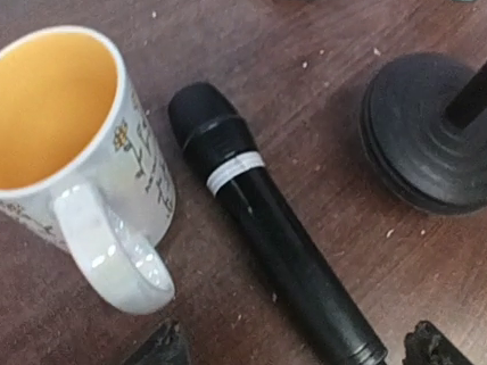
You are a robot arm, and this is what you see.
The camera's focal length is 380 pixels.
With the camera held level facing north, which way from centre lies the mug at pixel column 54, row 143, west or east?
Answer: West
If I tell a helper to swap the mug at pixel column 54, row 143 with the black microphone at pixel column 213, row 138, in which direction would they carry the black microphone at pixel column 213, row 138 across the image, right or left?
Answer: Left
